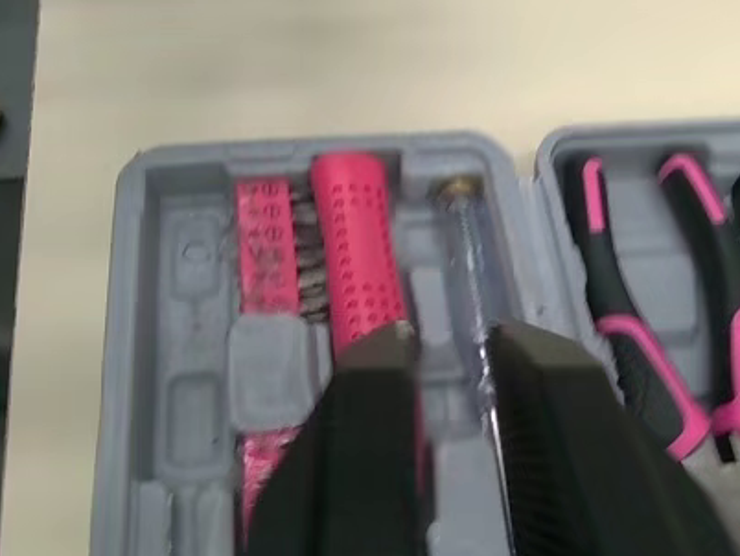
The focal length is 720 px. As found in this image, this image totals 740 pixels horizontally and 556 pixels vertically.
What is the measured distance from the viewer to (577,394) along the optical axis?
0.071m

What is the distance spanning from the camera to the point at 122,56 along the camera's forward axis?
0.866 feet

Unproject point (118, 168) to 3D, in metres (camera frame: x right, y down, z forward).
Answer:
(-0.083, -0.036, 0.241)

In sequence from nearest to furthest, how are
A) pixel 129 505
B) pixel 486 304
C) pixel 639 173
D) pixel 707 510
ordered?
pixel 707 510 → pixel 129 505 → pixel 486 304 → pixel 639 173

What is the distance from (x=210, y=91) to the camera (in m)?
0.256

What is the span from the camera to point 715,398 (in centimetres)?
19.7

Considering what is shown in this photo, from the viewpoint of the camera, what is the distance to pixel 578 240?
215mm

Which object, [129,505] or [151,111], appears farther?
[151,111]

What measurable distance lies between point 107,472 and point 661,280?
164 millimetres

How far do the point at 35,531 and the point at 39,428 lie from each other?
0.091 feet

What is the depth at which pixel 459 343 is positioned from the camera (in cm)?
20.4

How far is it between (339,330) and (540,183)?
8.0cm

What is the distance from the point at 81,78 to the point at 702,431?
23.3cm

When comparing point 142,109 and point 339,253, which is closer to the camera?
point 339,253

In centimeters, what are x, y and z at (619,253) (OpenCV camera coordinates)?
(7.7, -0.7, 21.8)

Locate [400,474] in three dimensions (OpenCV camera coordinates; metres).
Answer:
(0.003, 0.018, 0.064)

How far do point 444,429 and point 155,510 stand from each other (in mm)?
77

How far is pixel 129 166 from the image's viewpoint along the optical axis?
0.222m

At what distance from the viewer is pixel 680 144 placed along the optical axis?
0.761 feet

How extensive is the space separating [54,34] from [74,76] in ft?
0.081

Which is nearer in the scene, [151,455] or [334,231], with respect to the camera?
[151,455]

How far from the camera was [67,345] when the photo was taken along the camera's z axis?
212 mm

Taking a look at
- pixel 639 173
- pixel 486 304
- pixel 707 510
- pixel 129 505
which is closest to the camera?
pixel 707 510
